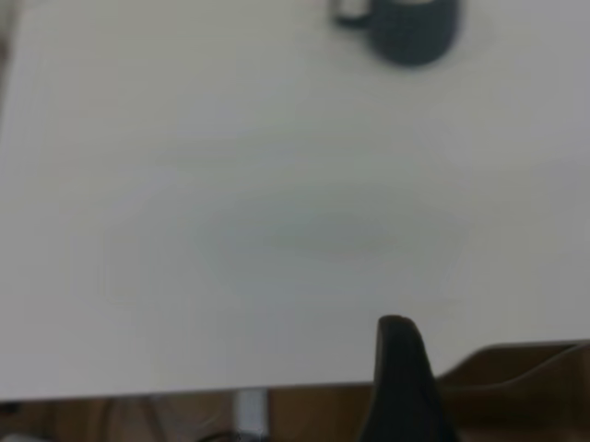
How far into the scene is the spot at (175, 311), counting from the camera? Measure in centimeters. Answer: It's roughly 49.1 cm from the lens.
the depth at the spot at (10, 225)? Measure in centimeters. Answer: The camera is 53.8 cm from the spot at (10, 225).
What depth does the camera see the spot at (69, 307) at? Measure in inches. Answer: The spot at (69, 307) sits about 19.7 in away.
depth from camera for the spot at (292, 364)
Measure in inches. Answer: It's 18.3 in away.
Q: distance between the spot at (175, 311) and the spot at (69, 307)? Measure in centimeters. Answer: Looks like 9.6 cm.
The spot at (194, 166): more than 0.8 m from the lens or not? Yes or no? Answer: No.
